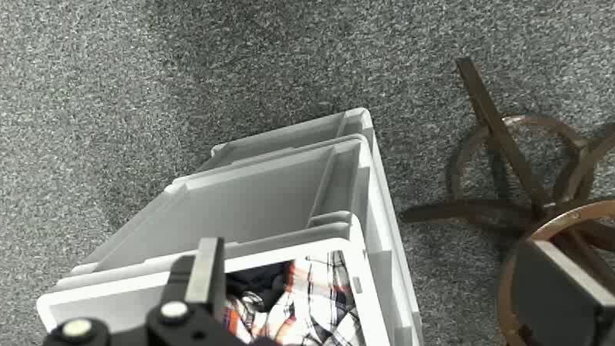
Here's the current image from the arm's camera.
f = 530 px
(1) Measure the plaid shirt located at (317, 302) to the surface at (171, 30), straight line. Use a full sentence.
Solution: The plaid shirt located at (317, 302) and the surface at (171, 30) are 0.775 m apart.
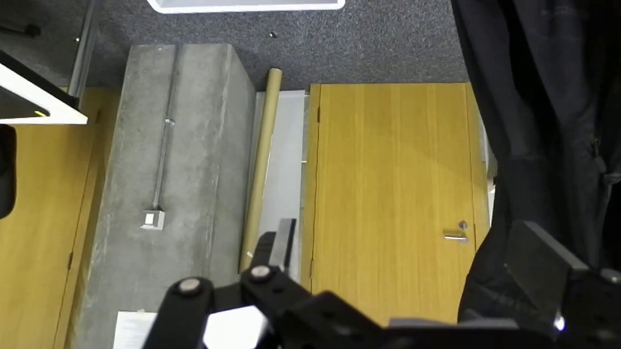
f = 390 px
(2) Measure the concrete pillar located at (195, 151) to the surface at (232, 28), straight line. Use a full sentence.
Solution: The concrete pillar located at (195, 151) and the surface at (232, 28) are 0.666 m apart.
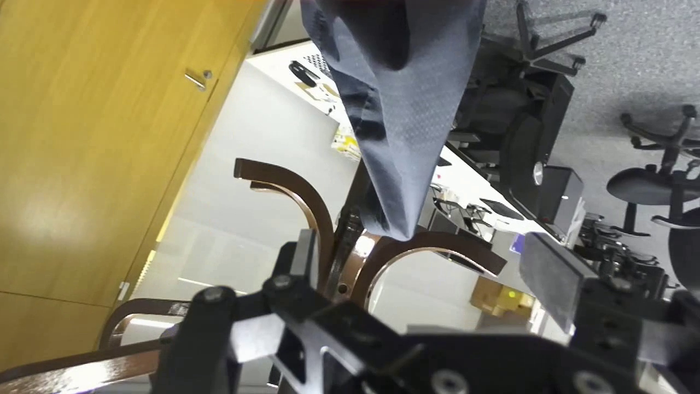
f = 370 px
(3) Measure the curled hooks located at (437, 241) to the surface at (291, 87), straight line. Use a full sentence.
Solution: The curled hooks located at (437, 241) and the surface at (291, 87) are 2.209 m apart.
